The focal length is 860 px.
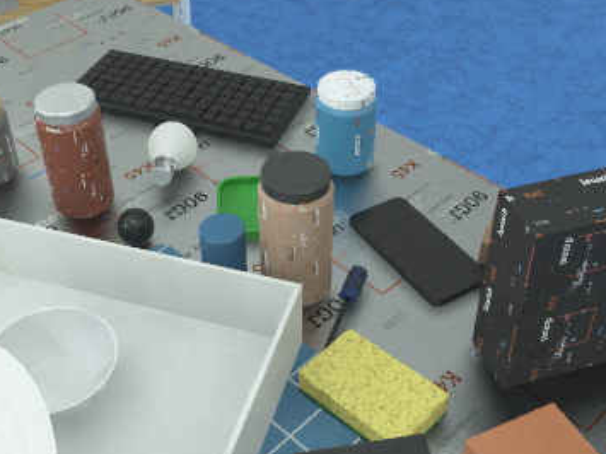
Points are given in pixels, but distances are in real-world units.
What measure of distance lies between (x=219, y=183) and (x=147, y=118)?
173mm

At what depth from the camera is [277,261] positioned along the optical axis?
79.9cm

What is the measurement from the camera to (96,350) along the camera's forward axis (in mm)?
770

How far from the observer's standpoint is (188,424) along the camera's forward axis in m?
0.73

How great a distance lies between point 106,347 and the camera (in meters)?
0.76

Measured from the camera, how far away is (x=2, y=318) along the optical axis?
0.82m

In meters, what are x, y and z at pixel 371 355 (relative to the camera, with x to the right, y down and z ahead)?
(0.058, 0.111, 0.758)

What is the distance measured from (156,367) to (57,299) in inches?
5.39

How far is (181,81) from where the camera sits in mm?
1120

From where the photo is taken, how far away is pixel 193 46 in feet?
4.01

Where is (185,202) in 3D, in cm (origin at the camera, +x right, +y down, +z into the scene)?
(-13.3, -2.8, 95.9)

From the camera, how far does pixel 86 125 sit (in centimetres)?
86.2

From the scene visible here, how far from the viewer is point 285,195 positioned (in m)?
0.75

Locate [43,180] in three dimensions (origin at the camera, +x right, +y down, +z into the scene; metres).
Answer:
(-0.304, -0.055, 0.989)
